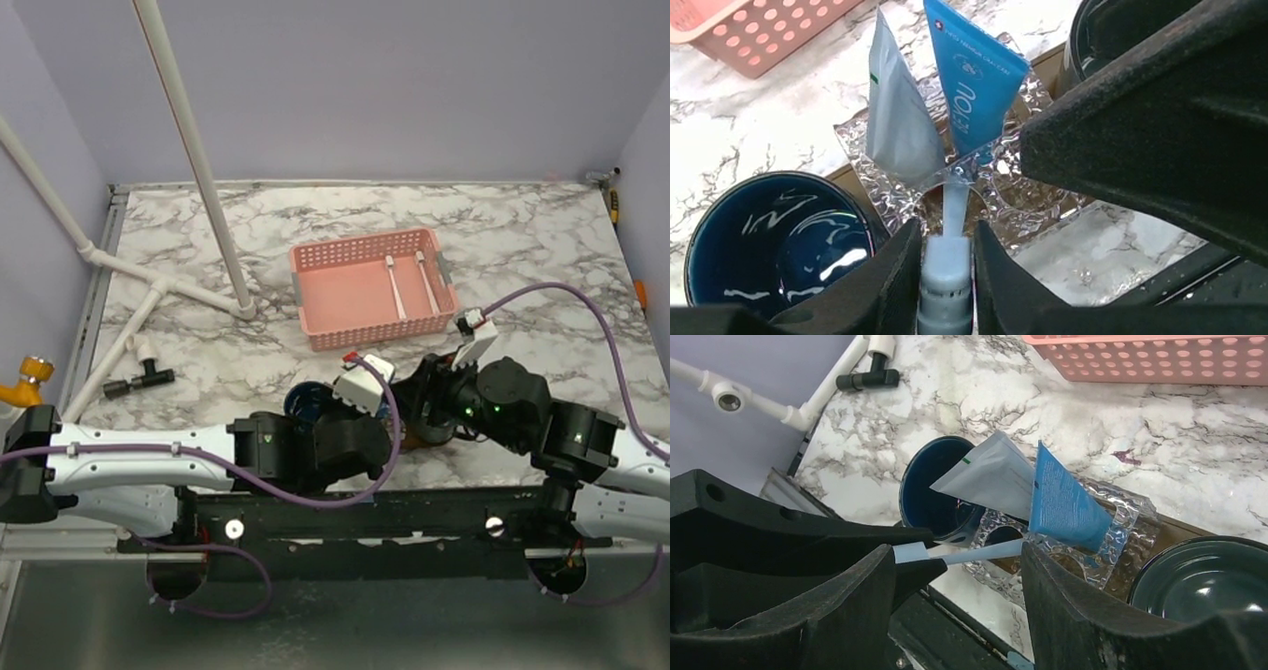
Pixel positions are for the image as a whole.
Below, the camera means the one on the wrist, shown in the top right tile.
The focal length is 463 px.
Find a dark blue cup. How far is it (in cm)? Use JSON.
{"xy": [782, 244], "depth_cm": 28.3}
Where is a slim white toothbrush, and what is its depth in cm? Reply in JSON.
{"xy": [944, 290], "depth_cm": 11.8}
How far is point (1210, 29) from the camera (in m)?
0.061
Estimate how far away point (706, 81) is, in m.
0.348
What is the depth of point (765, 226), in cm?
25.7
